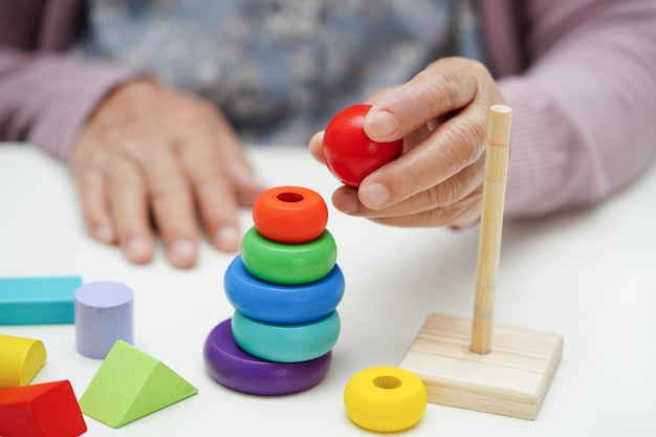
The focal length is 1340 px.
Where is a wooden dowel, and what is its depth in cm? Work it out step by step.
Position in the image: (490, 226)
Endpoints: (480, 352), (501, 105)
Size in the image = sqrt((501 - 480)^2 + (352 - 105)^2) = 248 px
Real size ≈ 13.1 cm
Distance from the camera = focal length * real size / size in the image = 1340 * 13.1 / 248 = 70.8 cm
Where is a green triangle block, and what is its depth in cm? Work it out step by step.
Position in the image: (131, 387)
Endpoints: (80, 398), (181, 377)
Size in the image = sqrt((181 - 80)^2 + (398 - 377)^2) = 103 px
Real size ≈ 5.2 cm
Distance from the camera = focal length * real size / size in the image = 1340 * 5.2 / 103 = 67.7 cm
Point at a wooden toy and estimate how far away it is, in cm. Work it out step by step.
Position in the image: (510, 350)
Endpoints: (482, 410), (498, 105)
Size in the image = sqrt((498 - 482)^2 + (410 - 105)^2) = 305 px
Real size ≈ 16.1 cm
Distance from the camera = focal length * real size / size in the image = 1340 * 16.1 / 305 = 70.7 cm
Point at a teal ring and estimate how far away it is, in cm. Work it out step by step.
Position in the image: (286, 337)
Endpoints: (234, 336), (336, 339)
Size in the image = sqrt((336 - 234)^2 + (339 - 336)^2) = 102 px
Real size ≈ 5.3 cm
Distance from the camera = focal length * real size / size in the image = 1340 * 5.3 / 102 = 69.6 cm
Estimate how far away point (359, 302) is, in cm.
79.2
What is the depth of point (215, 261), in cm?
85.1
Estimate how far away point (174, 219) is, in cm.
87.3
